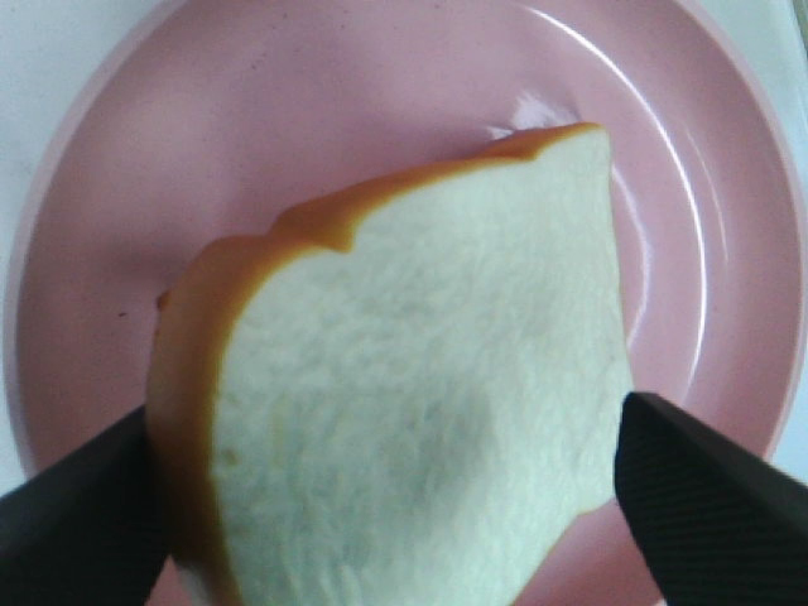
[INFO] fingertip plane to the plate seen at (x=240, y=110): 6 cm
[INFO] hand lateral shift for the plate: left: 4 cm
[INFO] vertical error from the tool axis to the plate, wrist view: up: 6 cm
